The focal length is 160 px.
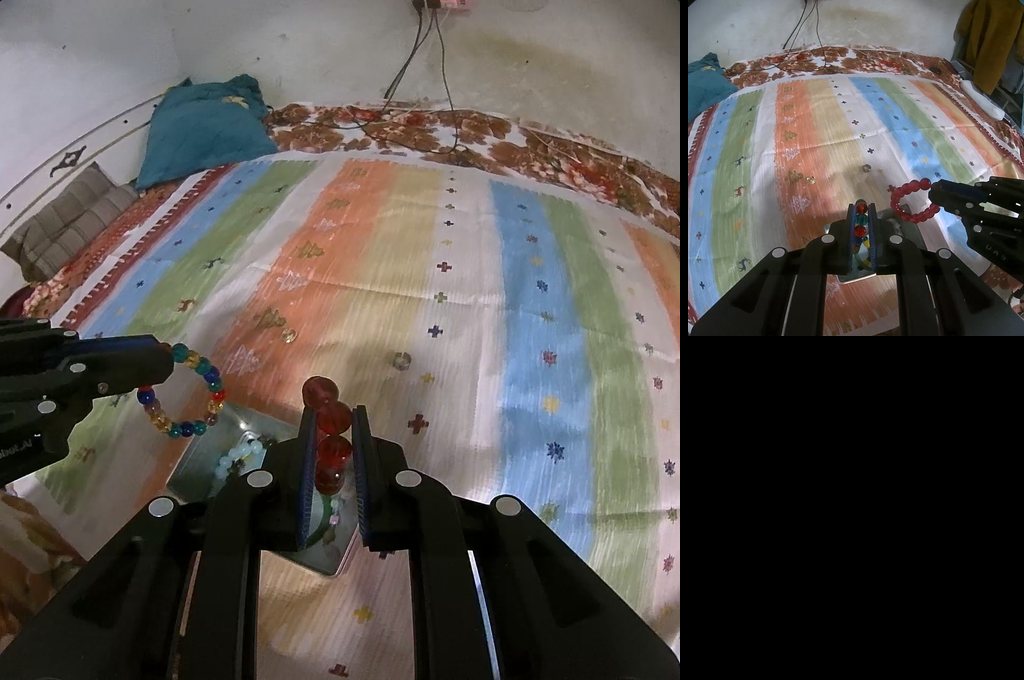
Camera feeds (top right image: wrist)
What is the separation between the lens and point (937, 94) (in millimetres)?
704

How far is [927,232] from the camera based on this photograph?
27.2 cm

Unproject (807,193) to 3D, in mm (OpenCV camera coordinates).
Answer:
(-96, 50, 301)

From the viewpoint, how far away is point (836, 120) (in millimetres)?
444

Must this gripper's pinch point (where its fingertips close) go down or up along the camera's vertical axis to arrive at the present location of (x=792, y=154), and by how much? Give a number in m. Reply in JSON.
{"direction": "up", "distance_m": 0.069}

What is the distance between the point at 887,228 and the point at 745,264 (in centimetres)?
27.8

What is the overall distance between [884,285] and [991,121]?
1.00m

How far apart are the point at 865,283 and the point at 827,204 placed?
0.529ft

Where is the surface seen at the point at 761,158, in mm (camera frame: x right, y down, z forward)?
(-229, -25, 334)

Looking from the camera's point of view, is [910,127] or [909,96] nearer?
[910,127]

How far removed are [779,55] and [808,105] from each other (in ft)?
1.86

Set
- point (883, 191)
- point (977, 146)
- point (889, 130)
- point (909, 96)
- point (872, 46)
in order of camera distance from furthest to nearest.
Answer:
point (872, 46), point (909, 96), point (977, 146), point (889, 130), point (883, 191)

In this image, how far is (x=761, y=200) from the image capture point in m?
0.28

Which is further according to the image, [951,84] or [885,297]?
[951,84]

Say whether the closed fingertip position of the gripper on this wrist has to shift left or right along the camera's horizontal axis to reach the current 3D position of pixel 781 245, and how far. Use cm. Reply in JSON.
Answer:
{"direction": "left", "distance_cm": 13.4}

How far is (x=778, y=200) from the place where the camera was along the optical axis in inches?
11.01

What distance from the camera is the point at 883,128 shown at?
0.45 m

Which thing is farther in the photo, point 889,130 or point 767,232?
point 889,130

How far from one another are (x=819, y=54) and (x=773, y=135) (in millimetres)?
651

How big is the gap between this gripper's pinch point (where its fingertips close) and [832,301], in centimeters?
18.8

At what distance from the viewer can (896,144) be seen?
41.4 cm

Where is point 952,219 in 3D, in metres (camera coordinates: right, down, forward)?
(0.218, 0.116, 0.299)

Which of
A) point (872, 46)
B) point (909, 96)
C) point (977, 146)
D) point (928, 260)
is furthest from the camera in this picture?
point (872, 46)

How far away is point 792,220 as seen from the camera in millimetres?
261

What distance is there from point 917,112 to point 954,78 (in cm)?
73.6

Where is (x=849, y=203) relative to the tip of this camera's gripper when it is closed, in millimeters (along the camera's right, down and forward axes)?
(-17, 31, 173)

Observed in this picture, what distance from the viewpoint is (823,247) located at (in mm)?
67
